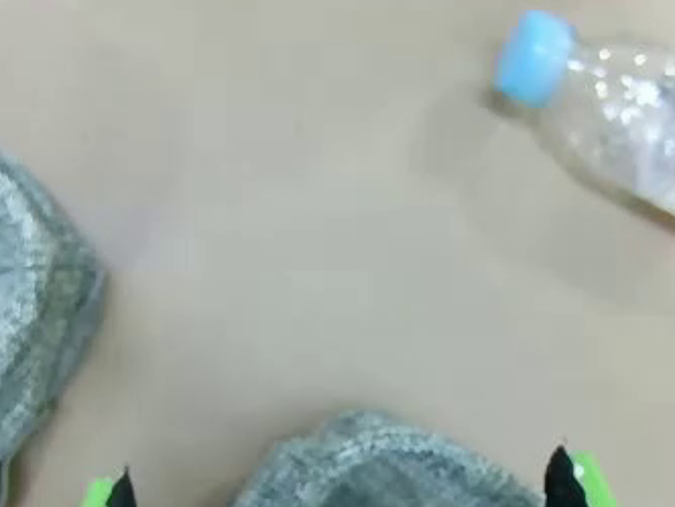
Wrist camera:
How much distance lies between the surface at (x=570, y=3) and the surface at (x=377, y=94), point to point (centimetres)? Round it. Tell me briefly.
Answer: Going straight from the surface at (x=570, y=3) to the surface at (x=377, y=94) covers 10 cm.
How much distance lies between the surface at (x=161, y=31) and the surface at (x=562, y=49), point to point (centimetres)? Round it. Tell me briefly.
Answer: Going straight from the surface at (x=161, y=31) to the surface at (x=562, y=49) covers 14 cm.
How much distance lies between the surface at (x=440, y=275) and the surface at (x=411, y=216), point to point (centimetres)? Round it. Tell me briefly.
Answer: Going straight from the surface at (x=440, y=275) to the surface at (x=411, y=216) covers 2 cm.
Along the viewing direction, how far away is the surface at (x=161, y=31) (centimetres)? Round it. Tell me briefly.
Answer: In camera coordinates, the surface at (x=161, y=31) has a depth of 26 cm.
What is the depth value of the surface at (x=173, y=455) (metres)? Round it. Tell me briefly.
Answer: The distance from the camera to the surface at (x=173, y=455) is 0.24 m.
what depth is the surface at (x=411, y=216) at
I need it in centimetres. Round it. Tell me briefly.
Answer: The distance from the camera to the surface at (x=411, y=216) is 26 cm.
